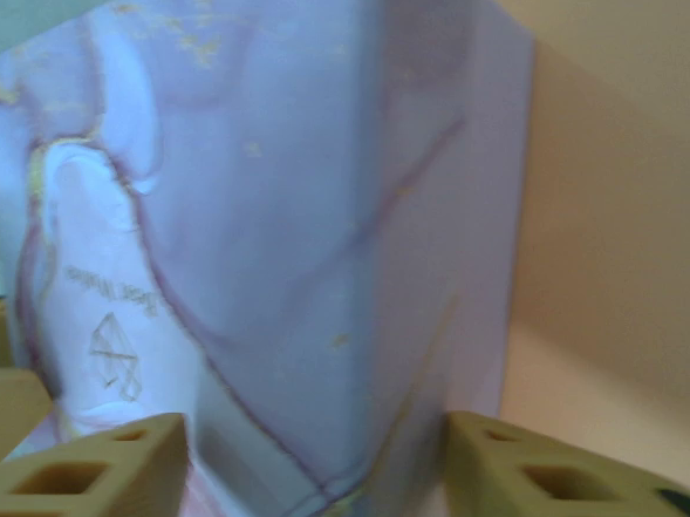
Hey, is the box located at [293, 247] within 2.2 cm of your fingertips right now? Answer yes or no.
no
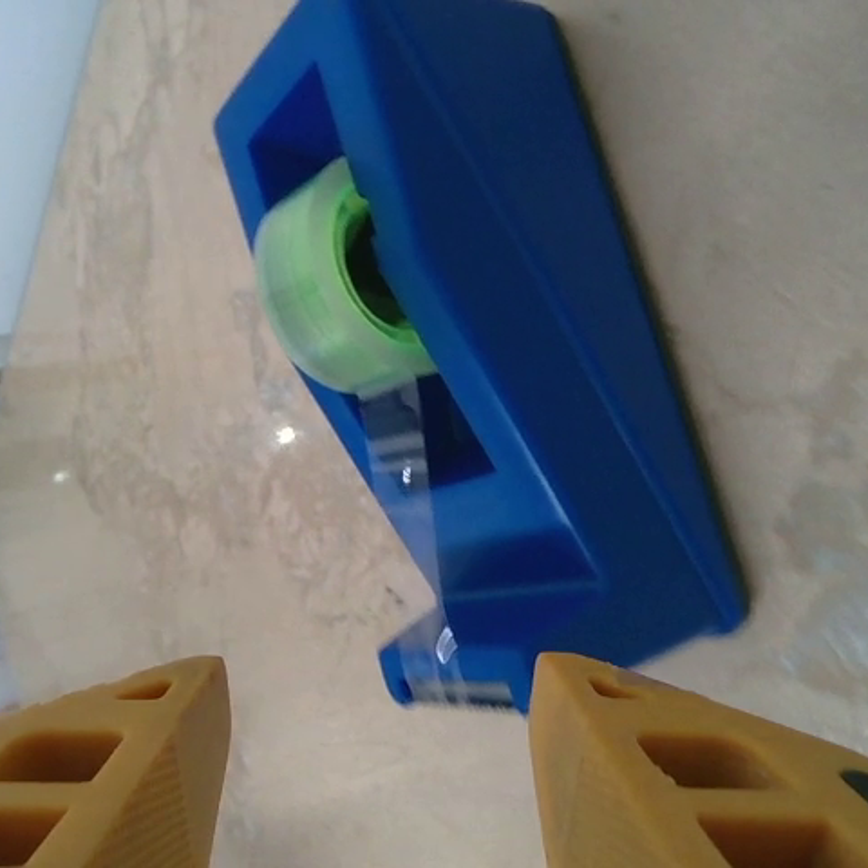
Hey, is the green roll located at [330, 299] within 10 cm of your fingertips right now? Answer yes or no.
yes
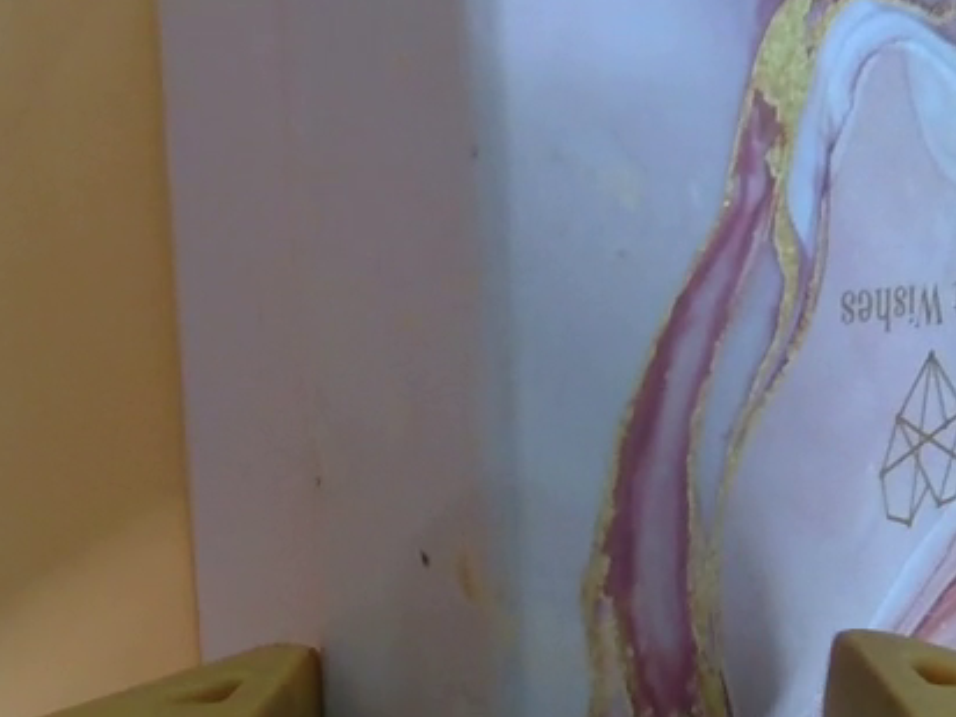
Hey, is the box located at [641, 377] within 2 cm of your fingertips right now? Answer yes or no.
no
